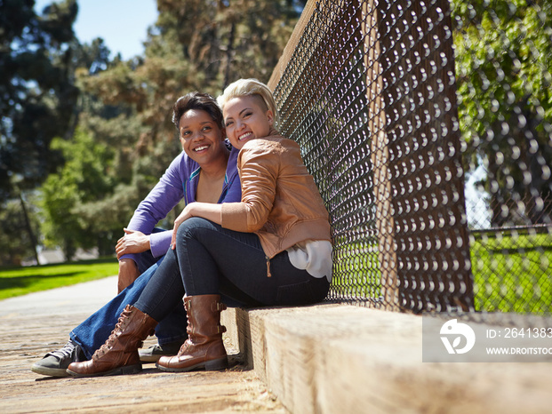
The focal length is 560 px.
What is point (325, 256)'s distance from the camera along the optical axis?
2.50 metres

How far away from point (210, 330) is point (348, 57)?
4.41 ft

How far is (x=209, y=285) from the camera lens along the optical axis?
2513 millimetres

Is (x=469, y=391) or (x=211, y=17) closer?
(x=469, y=391)

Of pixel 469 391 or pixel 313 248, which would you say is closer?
pixel 469 391

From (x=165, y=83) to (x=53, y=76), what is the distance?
8.44 metres

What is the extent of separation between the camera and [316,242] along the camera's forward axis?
2498 mm

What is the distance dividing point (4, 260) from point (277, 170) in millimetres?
63237

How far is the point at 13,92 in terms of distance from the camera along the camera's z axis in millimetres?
24512

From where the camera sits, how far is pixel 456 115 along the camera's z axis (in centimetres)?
148

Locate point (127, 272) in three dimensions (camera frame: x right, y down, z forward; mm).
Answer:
(-855, 376, 3216)

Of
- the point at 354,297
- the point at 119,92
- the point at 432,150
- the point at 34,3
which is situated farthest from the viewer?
the point at 34,3

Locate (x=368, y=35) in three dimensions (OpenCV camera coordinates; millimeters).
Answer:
(338, -625, 2032)

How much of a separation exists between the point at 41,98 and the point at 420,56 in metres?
27.7

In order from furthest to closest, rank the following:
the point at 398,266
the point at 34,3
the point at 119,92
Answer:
1. the point at 34,3
2. the point at 119,92
3. the point at 398,266

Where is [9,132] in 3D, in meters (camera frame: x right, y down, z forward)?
(-12.15, -3.38, 25.50)

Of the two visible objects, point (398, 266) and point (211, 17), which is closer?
point (398, 266)

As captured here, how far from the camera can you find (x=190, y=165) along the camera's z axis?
3.54 m

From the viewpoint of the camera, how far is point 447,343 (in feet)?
3.62

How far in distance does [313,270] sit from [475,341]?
1376mm

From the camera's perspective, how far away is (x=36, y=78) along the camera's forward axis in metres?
24.5

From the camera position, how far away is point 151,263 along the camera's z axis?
11.2 ft

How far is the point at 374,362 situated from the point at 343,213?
1.58 m
